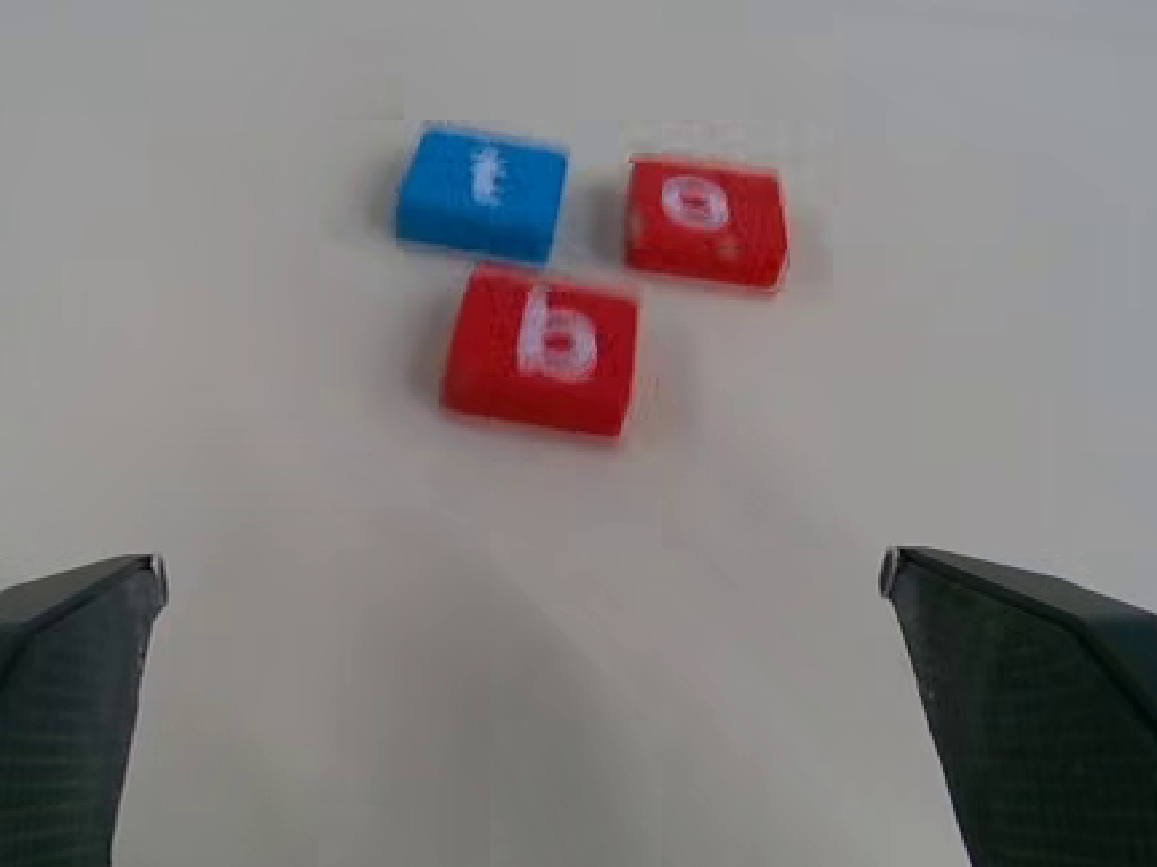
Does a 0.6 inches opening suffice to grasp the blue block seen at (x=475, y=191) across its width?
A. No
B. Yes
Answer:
A
